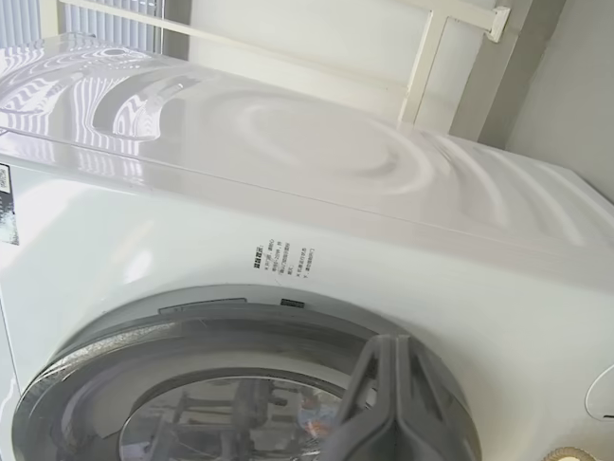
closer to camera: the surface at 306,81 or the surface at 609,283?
The surface at 609,283

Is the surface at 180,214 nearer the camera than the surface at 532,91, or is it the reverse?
The surface at 180,214

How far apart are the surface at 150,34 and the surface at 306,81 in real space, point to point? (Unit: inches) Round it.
13 inches

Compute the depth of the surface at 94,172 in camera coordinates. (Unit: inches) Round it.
14 inches

